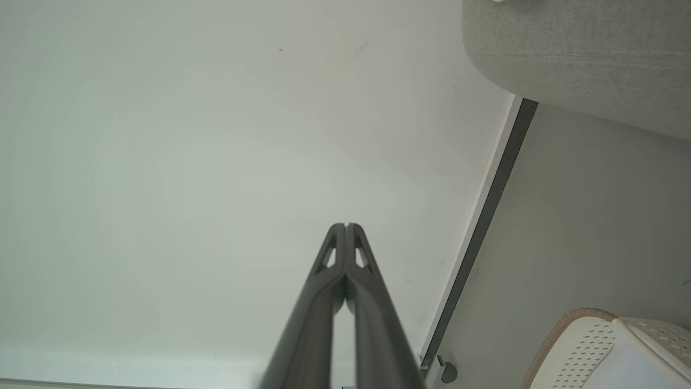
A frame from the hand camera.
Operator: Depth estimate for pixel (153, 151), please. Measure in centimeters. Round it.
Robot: 63
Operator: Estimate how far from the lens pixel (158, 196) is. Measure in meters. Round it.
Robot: 0.68
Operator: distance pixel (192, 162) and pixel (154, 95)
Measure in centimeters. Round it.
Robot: 16
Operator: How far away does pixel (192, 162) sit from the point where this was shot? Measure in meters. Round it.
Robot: 0.65
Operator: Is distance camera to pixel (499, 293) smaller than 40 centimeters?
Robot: Nope
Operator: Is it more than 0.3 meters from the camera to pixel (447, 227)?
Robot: Yep
